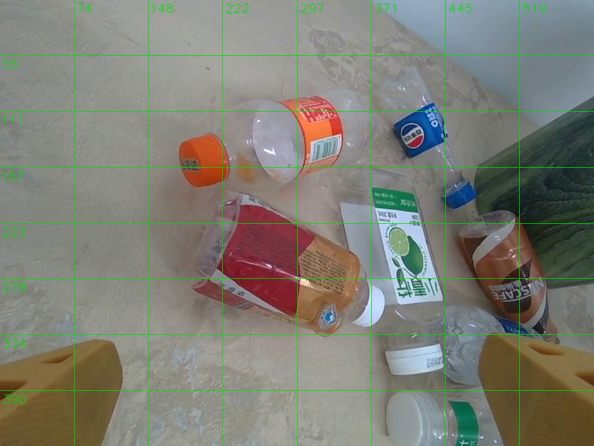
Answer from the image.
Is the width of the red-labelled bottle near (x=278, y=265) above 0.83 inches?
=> Yes.
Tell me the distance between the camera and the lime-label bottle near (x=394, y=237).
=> Maybe 11.1 inches.
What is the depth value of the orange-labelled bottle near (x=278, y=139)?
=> The camera is 9.3 inches from the orange-labelled bottle near (x=278, y=139).
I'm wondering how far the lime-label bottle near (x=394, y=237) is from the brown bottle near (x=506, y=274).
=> I get 5.9 inches.
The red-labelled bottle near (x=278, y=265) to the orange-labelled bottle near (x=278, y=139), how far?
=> Best guess: 3.4 inches.
